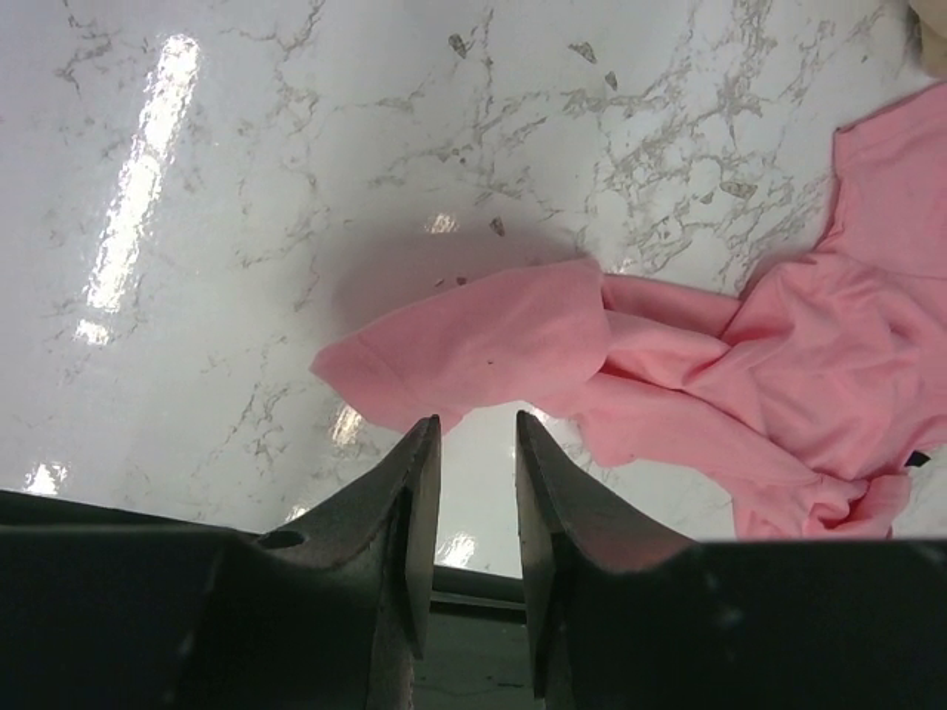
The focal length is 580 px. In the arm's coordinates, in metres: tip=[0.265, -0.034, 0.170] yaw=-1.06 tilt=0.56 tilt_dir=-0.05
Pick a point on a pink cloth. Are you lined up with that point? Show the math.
Pink cloth: at (796, 391)
Where the gripper would land: (376, 272)
Gap right in the image ≈ 0.296 m
Gap up in the image ≈ -0.116 m
Image right, in the arm's axes = (cos(yaw), sin(yaw)) = (cos(-1.06), sin(-1.06)) = (0.489, -0.872)
Image up, in the arm's axes = (-sin(yaw), cos(yaw)) = (0.872, 0.489)
Move = gap right · image right + gap up · image up = 0.296 · (0.489, -0.872) + (-0.116) · (0.872, 0.489) = (0.044, -0.315) m
Target = tip + move = (0.265, -0.034) + (0.044, -0.315) = (0.309, -0.349) m
Length of the move = √(0.044² + (-0.315)²) = 0.318 m
Lined up (within 0.02 m)? 0.318 ≥ 0.02, so no
